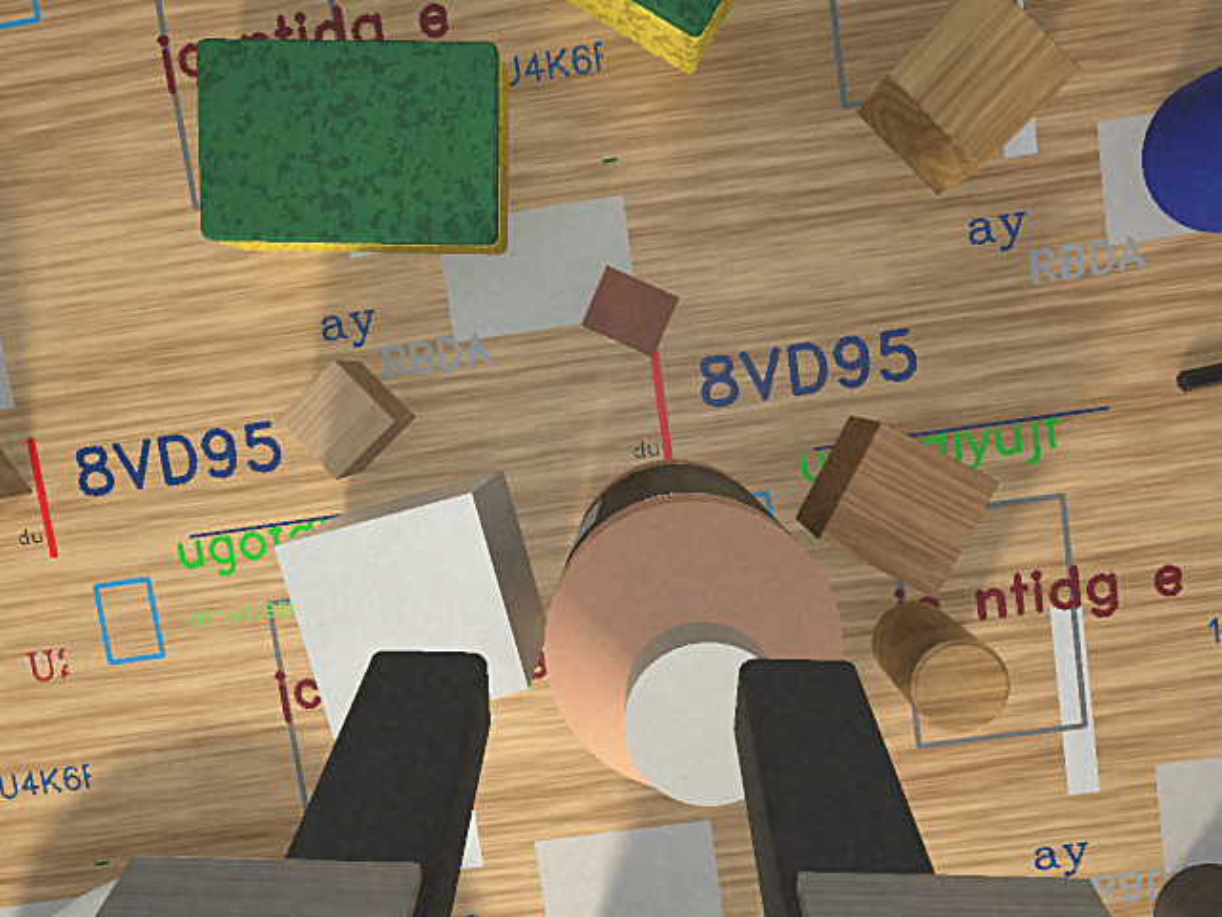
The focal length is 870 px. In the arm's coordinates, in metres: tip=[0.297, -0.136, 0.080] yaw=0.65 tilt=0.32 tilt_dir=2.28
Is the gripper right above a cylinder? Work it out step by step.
Cylinder: at (940, 667)
Going straight down, the gripper lands at: (623, 543)
Gap right in the picture ≈ 0.091 m
Gap up in the picture ≈ -0.045 m
Picture right, in the arm's axes = (cos(yaw), sin(yaw)) = (cos(0.65), sin(0.65)) = (0.796, 0.605)
Picture up, in the arm's axes = (-sin(yaw), cos(yaw)) = (-0.605, 0.796)
Move = gap right × picture right + gap up × picture up = 0.091 × (0.796, 0.605) + (-0.045) × (-0.605, 0.796) = (0.100, 0.019) m
New position = tip + move = (0.297, -0.136) + (0.100, 0.019) = (0.397, -0.117) m
Length of the move = √(0.100² + 0.019²) = 0.102 m
Lined up (within 0.02 m)? 0.102 ≥ 0.02, so no
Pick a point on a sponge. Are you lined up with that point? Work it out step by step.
Sponge: at (354, 146)
Going straight down, the gripper lands at: (623, 543)
Gap right in the picture ≈ -0.083 m
Gap up in the picture ≈ 0.103 m
Picture right, in the arm's axes = (cos(yaw), sin(yaw)) = (cos(0.65), sin(0.65)) = (0.796, 0.605)
Picture up, in the arm's axes = (-sin(yaw), cos(yaw)) = (-0.605, 0.796)
Move = gap right × picture right + gap up × picture up = -0.083 × (0.796, 0.605) + 0.103 × (-0.605, 0.796) = (-0.128, 0.032) m
New position = tip + move = (0.297, -0.136) + (-0.128, 0.032) = (0.169, -0.104) m
Length of the move = √((-0.128)² + 0.032²) = 0.132 m
Lined up (within 0.02 m)? 0.132 ≥ 0.02, so no
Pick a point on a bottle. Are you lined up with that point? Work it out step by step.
Bottle: at (680, 621)
Going straight down, the gripper lands at: (623, 543)
Gap right in the picture ≈ 0.012 m
Gap up in the picture ≈ -0.011 m
Picture right, in the arm's axes = (cos(yaw), sin(yaw)) = (cos(0.65), sin(0.65)) = (0.796, 0.605)
Picture up, in the arm's axes = (-sin(yaw), cos(yaw)) = (-0.605, 0.796)
Move = gap right × picture right + gap up × picture up = 0.012 × (0.796, 0.605) + (-0.011) × (-0.605, 0.796) = (0.016, -0.001) m
New position = tip + move = (0.297, -0.136) + (0.016, -0.001) = (0.313, -0.137) m
Length of the move = √(0.016² + (-0.001)²) = 0.016 m
Lined up (within 0.02 m)? 0.016 < 0.02, so yes
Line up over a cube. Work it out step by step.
Cube: at (417, 587)
Going straight down, the gripper lands at: (623, 543)
Gap right in the picture ≈ -0.057 m
Gap up in the picture ≈ -0.022 m
Picture right, in the arm's axes = (cos(yaw), sin(yaw)) = (cos(0.65), sin(0.65)) = (0.796, 0.605)
Picture up, in the arm's axes = (-sin(yaw), cos(yaw)) = (-0.605, 0.796)
Move = gap right × picture right + gap up × picture up = -0.057 × (0.796, 0.605) + (-0.022) × (-0.605, 0.796) = (-0.032, -0.052) m
New position = tip + move = (0.297, -0.136) + (-0.032, -0.052) = (0.265, -0.188) m
Length of the move = √((-0.032)² + (-0.052)²) = 0.061 m
Lined up already (within 0.02 m)? 0.061 ≥ 0.02, so no
